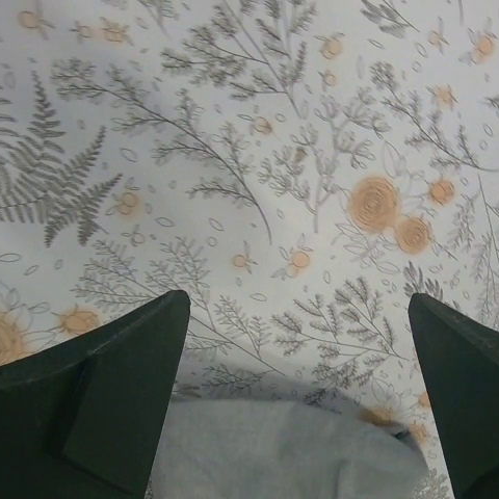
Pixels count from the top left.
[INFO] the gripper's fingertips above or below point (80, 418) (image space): Above.
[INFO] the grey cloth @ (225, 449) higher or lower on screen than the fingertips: Lower.
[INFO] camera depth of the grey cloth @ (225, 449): 0.281 meters.
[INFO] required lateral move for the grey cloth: Left.
